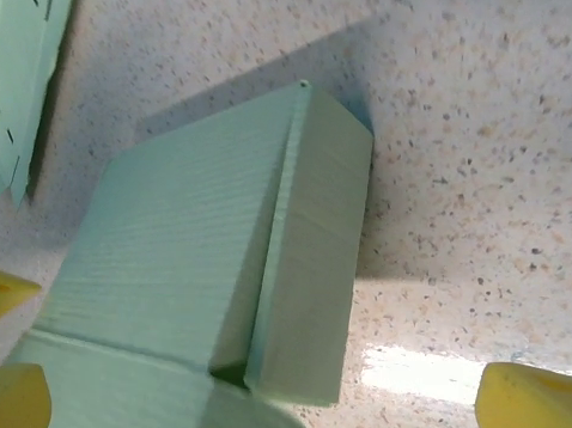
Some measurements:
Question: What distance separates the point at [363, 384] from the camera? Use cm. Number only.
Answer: 21.1

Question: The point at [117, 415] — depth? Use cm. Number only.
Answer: 13.9

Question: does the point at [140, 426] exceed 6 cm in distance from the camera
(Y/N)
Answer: Y

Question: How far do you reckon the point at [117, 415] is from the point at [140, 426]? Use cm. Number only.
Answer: 1.4

